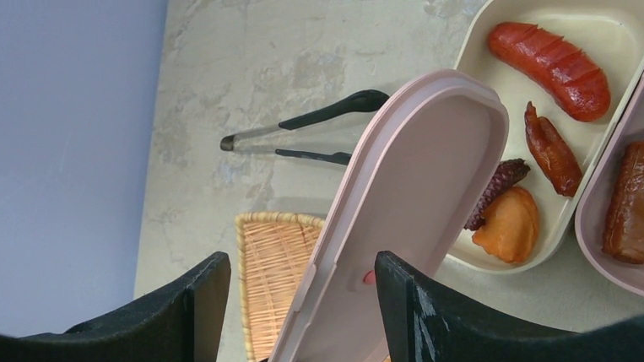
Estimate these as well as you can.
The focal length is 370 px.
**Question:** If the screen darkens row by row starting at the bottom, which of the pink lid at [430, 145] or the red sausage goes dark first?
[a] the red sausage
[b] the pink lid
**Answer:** [b] the pink lid

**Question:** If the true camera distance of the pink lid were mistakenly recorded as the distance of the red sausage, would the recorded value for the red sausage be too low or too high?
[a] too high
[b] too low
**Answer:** [b] too low

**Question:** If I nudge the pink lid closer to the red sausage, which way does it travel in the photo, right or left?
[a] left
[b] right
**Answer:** [b] right

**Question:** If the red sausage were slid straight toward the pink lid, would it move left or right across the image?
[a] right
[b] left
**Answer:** [b] left

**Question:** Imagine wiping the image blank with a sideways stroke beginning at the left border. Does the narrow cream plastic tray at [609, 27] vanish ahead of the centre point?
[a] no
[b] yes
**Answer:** [a] no

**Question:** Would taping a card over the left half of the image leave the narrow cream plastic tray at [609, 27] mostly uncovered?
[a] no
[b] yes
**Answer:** [b] yes

